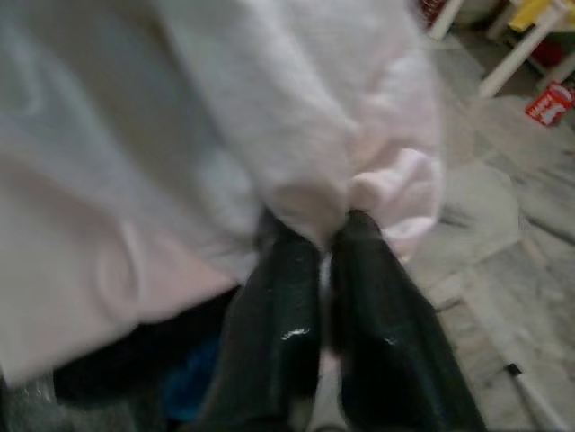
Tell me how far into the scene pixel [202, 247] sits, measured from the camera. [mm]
99mm
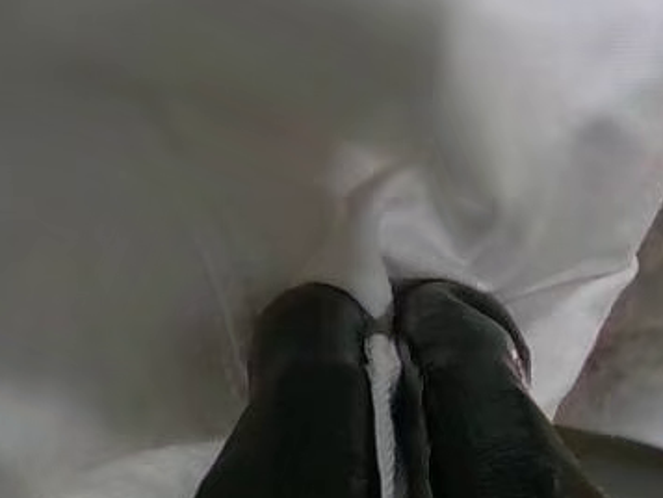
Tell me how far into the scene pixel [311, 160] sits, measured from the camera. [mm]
92mm
